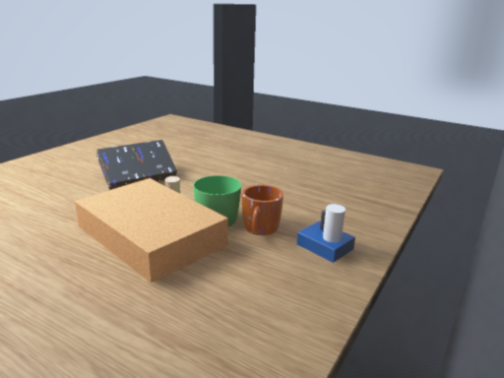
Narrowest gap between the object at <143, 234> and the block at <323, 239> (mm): 122
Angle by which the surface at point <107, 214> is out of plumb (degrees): 90
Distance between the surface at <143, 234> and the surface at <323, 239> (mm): 297
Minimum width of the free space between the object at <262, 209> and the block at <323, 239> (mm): 49
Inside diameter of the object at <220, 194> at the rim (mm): 87
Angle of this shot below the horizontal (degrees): 24
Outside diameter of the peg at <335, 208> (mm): 31
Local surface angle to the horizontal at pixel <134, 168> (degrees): 32
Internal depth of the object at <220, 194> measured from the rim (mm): 69
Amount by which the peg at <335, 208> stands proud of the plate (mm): 57
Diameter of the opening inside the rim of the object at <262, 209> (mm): 67
